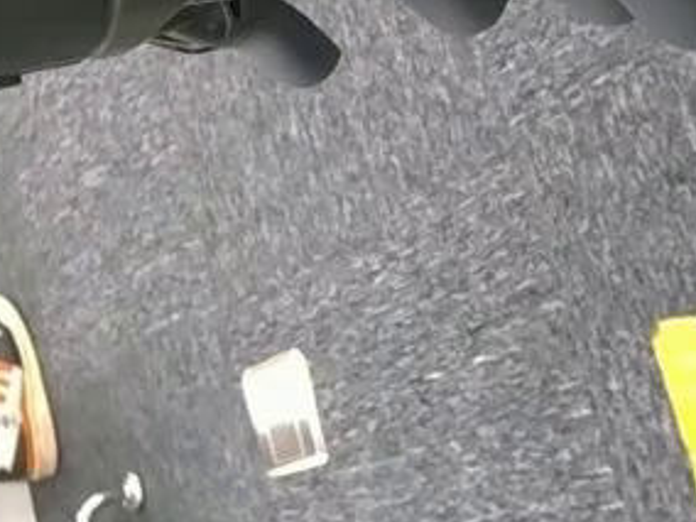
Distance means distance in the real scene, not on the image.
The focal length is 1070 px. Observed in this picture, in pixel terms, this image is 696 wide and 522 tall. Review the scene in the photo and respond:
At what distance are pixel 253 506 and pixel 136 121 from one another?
429 mm

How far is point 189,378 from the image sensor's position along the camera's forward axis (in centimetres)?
115.6

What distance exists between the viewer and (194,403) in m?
1.156

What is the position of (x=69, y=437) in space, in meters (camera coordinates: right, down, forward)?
(-0.349, 0.222, 1.392)

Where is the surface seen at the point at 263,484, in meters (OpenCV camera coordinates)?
(-0.081, 0.219, 1.073)

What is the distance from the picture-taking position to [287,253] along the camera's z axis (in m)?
0.998

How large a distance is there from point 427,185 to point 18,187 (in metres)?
0.760

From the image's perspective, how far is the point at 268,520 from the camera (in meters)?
1.076

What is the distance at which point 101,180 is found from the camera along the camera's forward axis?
125.4 cm

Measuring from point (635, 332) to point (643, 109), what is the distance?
5.92 inches

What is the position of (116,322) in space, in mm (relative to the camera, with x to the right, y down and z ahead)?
(-266, 70, 1267)

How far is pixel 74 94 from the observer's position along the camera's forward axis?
4.196ft

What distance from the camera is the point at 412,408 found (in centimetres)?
89.4

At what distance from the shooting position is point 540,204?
760 millimetres

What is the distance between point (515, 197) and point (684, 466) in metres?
0.223

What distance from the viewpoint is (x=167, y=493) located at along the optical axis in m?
1.221

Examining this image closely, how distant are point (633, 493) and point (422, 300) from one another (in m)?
0.232

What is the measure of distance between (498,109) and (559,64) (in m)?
0.066
